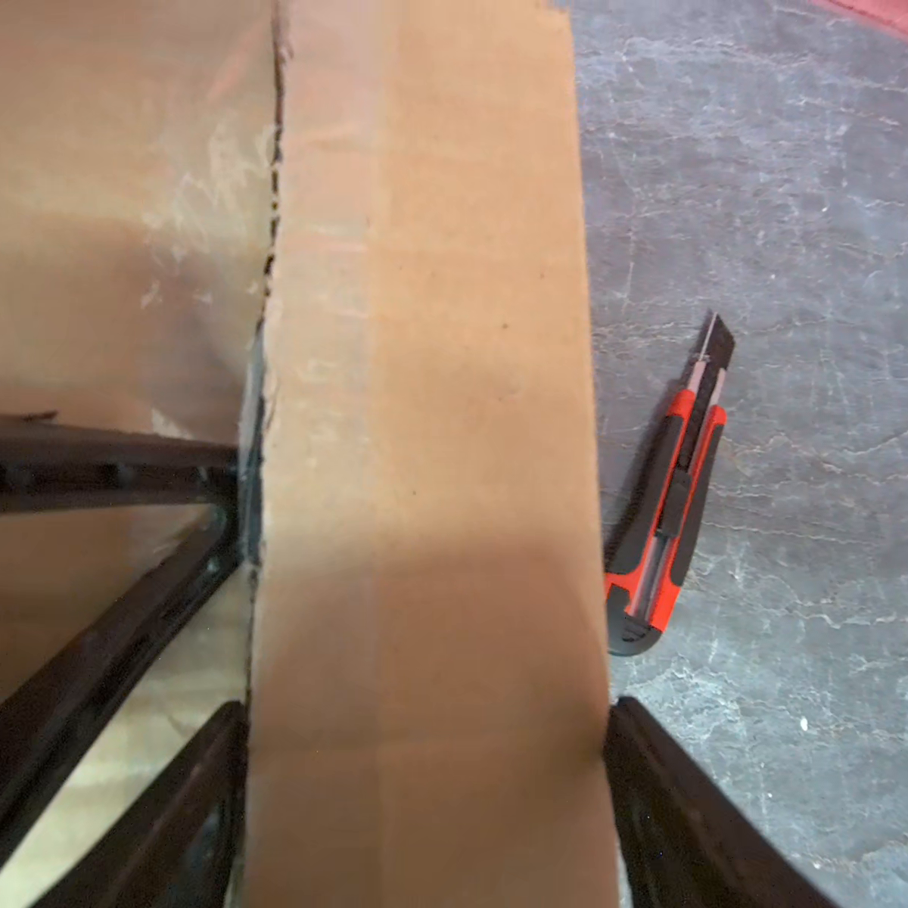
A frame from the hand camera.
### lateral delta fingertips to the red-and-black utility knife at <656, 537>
About 12.4 cm to the right, I think.

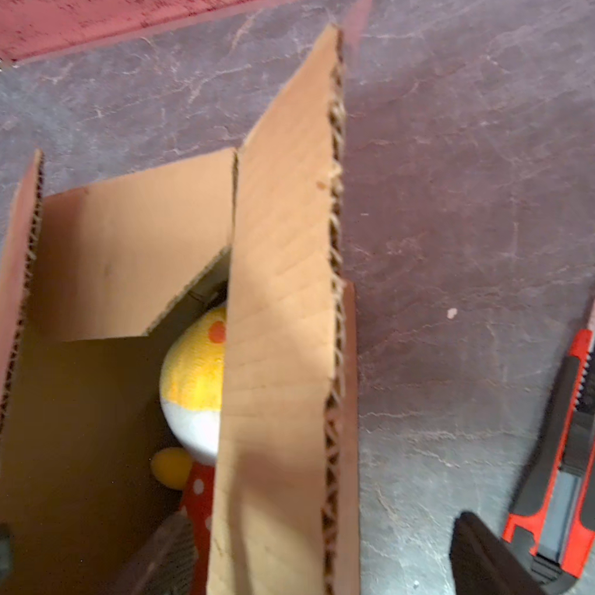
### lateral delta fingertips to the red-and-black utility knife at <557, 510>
About 13.2 cm to the right, I think.

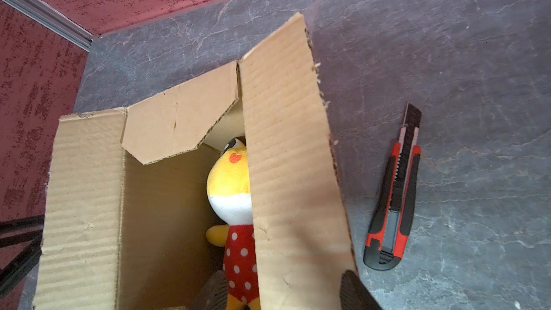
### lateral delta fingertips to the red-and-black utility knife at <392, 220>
About 13.0 cm to the right, I think.

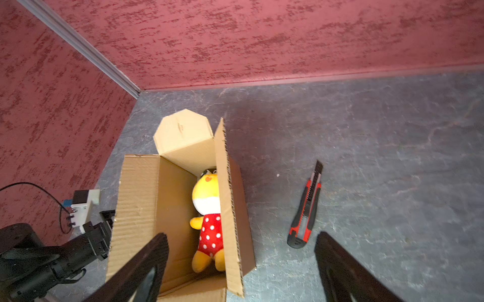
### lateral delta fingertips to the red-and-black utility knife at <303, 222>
About 14.0 cm to the right, I think.

